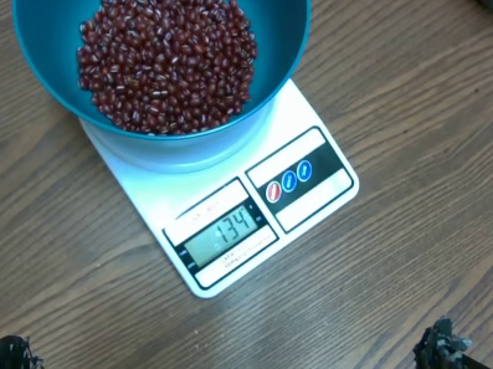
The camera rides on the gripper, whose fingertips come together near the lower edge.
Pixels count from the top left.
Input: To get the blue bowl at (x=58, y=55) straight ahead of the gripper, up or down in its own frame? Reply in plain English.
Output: For pointing at the blue bowl at (x=58, y=55), the required vertical shift in gripper coordinates is up.
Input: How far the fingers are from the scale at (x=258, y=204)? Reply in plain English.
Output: The Euclidean distance from the gripper fingertips to the scale at (x=258, y=204) is 0.207 m.
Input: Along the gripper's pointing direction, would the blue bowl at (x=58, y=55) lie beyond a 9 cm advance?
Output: Yep
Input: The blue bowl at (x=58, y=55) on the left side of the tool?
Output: Yep
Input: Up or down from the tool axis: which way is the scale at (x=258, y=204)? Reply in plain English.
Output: For pointing at the scale at (x=258, y=204), the required vertical shift in the end effector's frame is down.
